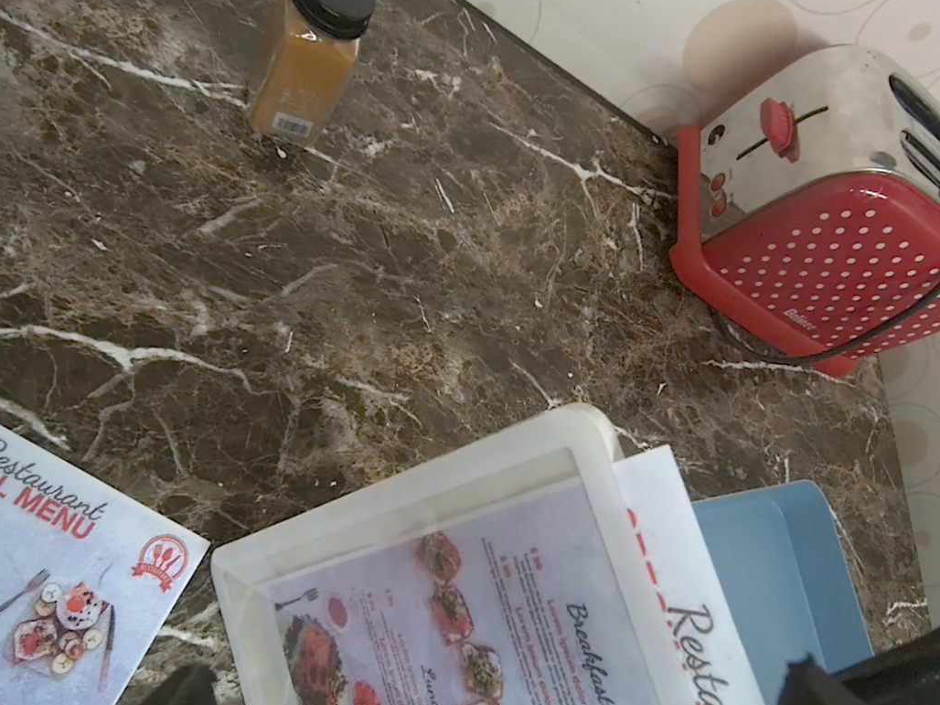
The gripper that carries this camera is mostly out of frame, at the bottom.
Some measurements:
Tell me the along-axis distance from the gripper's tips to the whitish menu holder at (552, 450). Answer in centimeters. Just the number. 8.5
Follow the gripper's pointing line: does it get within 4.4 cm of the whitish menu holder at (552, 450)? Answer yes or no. yes
